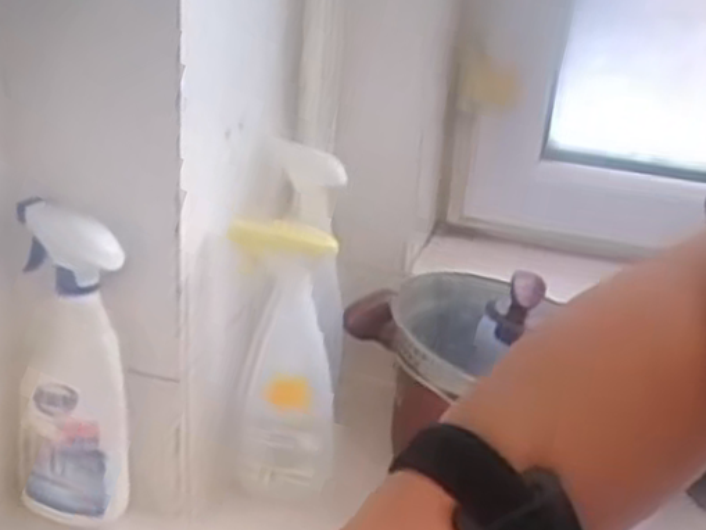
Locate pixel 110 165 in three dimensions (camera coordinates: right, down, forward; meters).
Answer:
(-0.199, -0.081, 0.849)

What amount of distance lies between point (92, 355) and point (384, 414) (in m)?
0.448

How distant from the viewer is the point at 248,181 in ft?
3.608

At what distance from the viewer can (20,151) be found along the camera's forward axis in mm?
826

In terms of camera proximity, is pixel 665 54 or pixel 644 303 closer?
pixel 644 303

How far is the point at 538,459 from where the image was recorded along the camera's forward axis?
0.319 m

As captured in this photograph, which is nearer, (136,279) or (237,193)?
(136,279)

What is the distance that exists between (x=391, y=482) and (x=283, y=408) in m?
0.598

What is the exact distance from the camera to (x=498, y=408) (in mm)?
332

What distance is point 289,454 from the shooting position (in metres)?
0.932

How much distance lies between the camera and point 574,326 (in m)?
0.356

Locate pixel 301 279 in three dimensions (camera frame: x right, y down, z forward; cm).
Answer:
(-4.6, 1.3, 92.1)

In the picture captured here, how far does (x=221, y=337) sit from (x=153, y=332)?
6.1 cm

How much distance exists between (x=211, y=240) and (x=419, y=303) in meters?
0.280

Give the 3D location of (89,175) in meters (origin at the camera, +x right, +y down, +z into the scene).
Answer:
(-0.216, -0.073, 0.850)

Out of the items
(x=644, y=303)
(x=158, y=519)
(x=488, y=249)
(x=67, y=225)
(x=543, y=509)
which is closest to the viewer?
(x=543, y=509)

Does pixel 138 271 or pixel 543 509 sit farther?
pixel 138 271

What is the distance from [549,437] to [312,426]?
60.9 centimetres

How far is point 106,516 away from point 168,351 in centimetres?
16.1

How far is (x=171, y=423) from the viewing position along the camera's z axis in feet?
2.961

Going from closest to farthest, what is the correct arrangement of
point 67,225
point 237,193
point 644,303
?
point 644,303, point 67,225, point 237,193

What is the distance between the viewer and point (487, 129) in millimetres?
1282

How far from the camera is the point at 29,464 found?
89.9 centimetres
